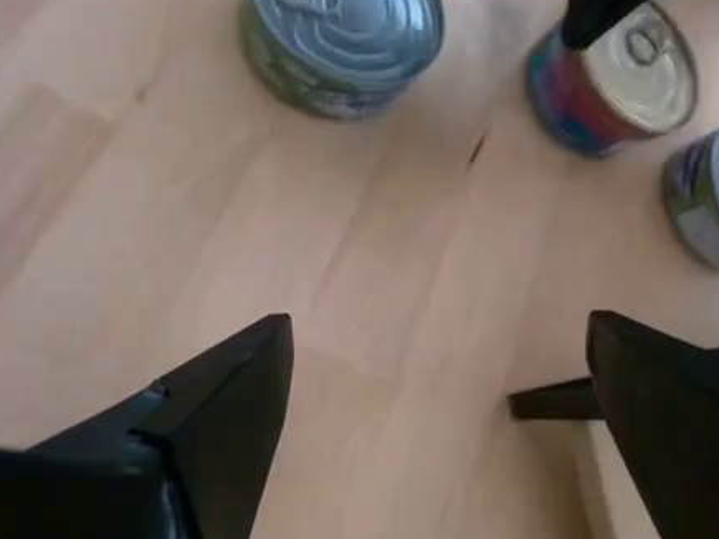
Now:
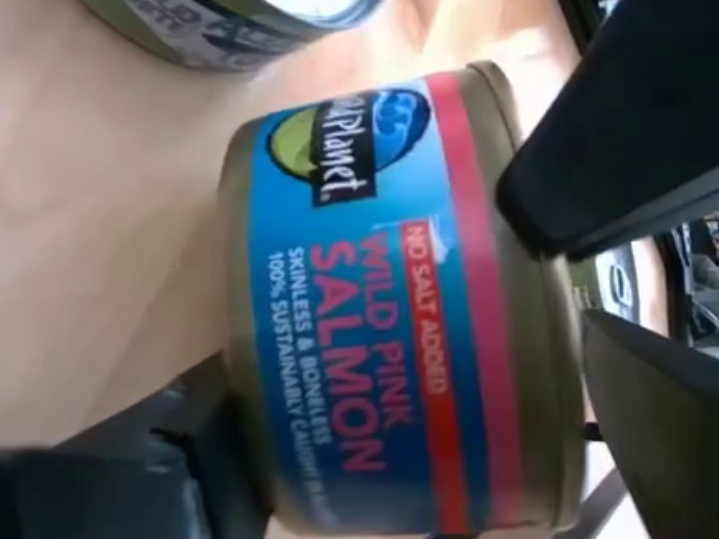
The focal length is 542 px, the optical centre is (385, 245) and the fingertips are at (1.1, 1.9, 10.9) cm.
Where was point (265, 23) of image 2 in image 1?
[367, 90]
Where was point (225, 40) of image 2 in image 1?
[355, 103]
